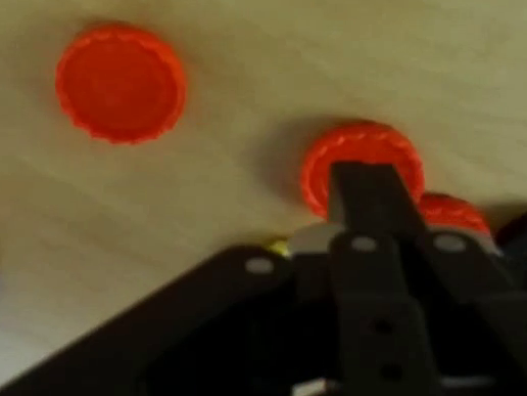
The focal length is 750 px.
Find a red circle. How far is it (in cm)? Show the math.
Position in the image: (122, 85)
Opposite edges: (58, 63), (184, 105)
Size in the image = √((184 − 58)² + (105 − 63)²) = 133 px
Physical size ≈ 3.2 cm
Depth = focal length × physical size ÷ size in the image = 750 × 3.2 ÷ 133 = 18.0 cm
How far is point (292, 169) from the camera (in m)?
0.200
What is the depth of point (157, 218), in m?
0.212
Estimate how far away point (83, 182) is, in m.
0.207
